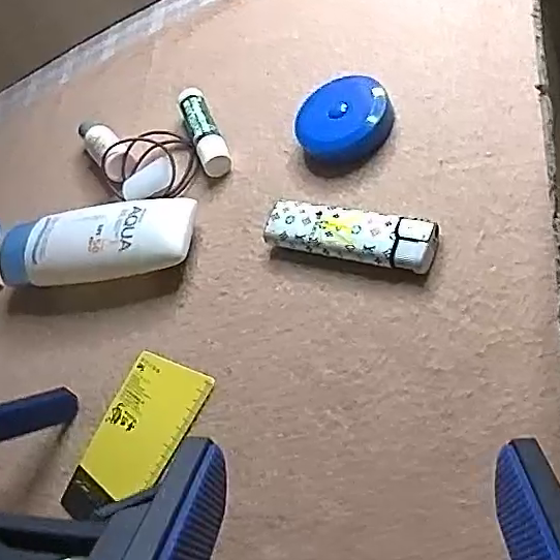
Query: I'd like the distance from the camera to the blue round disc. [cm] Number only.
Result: 28.8
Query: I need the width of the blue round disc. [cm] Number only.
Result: 4.7
